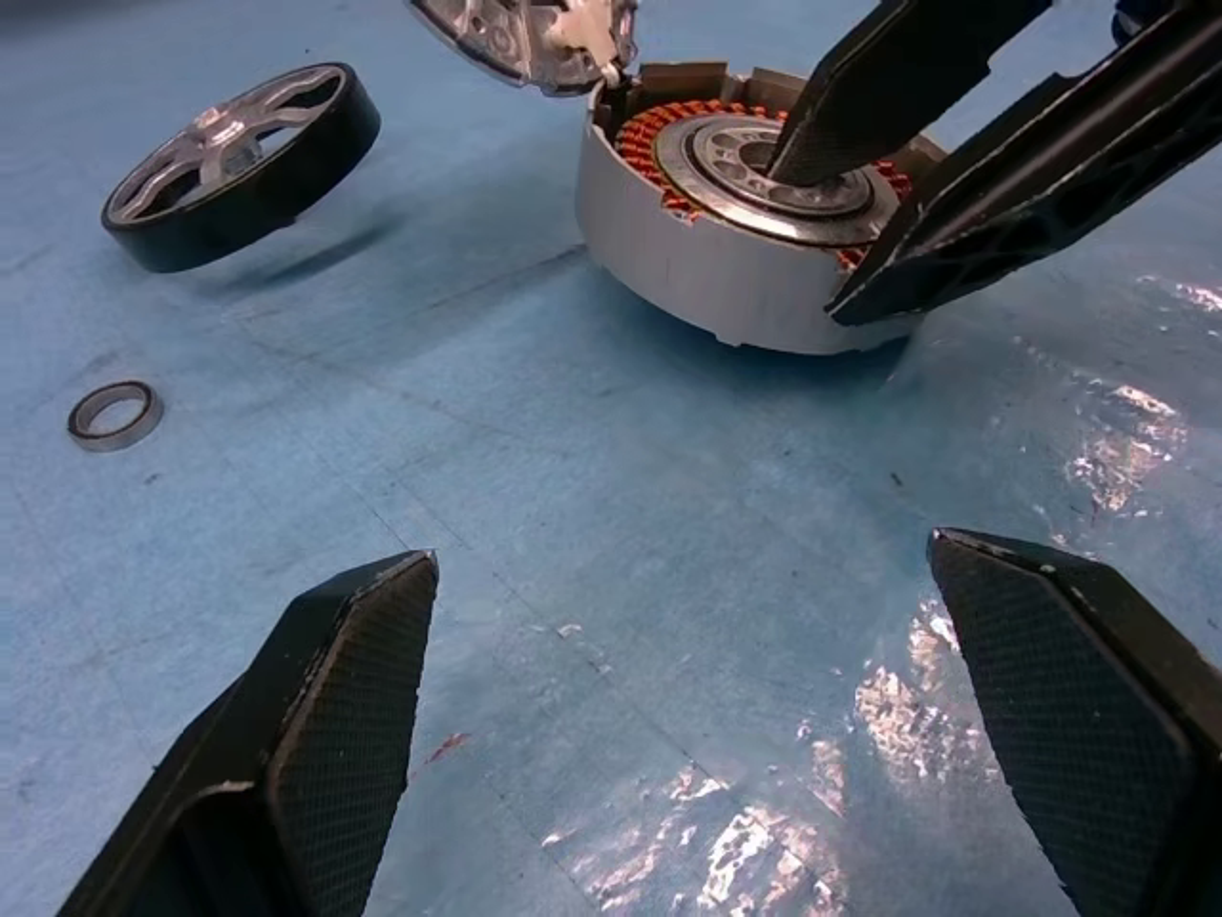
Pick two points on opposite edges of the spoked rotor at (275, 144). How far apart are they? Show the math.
Physical size ~ 8.1 cm
Edges: (132, 257), (358, 80)
Size in pixels = sqrt((358 - 132)**2 + (257 - 80)**2) = 287 px
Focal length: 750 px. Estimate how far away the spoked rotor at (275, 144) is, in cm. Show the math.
Distance from the camera = focal length * physical size / size in pixels = 750 * 8.1 / 287 = 21.2 cm
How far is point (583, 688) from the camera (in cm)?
13.0
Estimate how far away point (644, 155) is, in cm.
16.4
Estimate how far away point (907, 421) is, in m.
0.167
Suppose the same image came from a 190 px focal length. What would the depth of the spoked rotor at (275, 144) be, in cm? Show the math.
Distance from the camera = focal length * physical size / size in pixels = 190 * 8.1 / 287 = 5.4 cm
